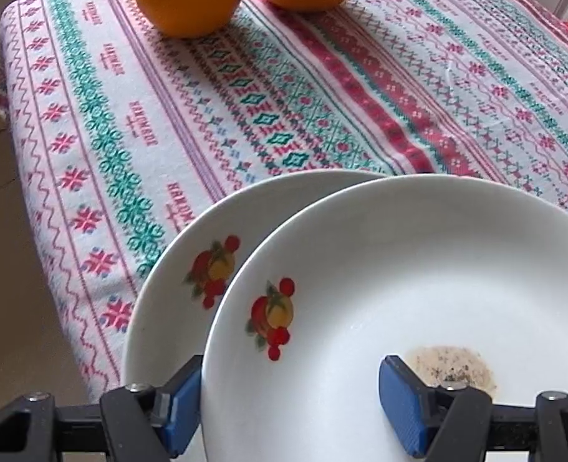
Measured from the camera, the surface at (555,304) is 6.6 inches away.
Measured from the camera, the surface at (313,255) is 6.6 inches away.
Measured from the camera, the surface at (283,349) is 6.2 inches away.
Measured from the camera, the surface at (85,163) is 9.3 inches away.
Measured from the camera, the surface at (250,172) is 9.8 inches away.
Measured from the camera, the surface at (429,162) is 10.7 inches away.
